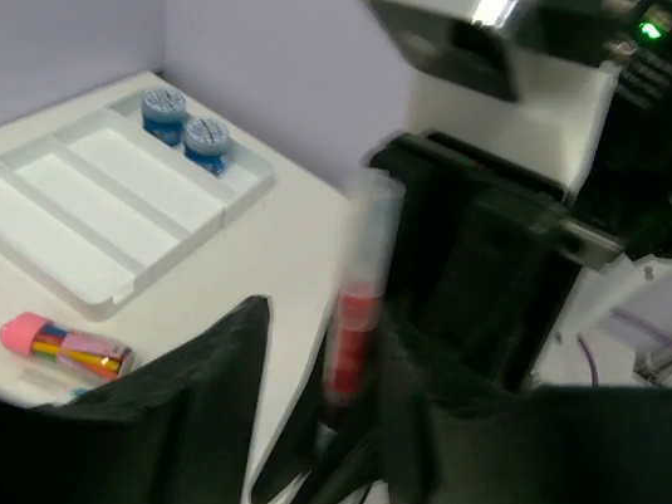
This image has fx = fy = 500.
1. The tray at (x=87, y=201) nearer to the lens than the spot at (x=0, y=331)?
no
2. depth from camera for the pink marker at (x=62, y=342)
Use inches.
Around 19.4 in.
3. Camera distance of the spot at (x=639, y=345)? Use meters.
Roughly 0.763 m.
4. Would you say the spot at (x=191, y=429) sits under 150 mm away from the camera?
yes
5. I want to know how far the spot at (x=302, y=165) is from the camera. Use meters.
0.906 m.
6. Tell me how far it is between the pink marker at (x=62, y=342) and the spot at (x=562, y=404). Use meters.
Just about 0.550 m.
